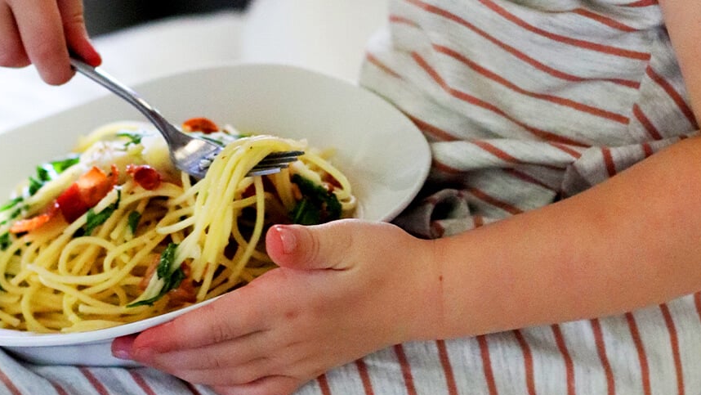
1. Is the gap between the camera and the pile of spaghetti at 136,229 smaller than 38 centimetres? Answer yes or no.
No.
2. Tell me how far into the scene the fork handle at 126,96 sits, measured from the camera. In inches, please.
Roughly 20.8 inches.
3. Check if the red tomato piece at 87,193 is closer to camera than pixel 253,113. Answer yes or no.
Yes.
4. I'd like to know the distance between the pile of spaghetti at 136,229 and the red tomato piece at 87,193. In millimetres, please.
The distance is about 29 millimetres.
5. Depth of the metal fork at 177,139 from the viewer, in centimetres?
Somewhere near 52.4 centimetres.
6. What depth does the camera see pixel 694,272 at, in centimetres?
Roughly 46.3 centimetres.
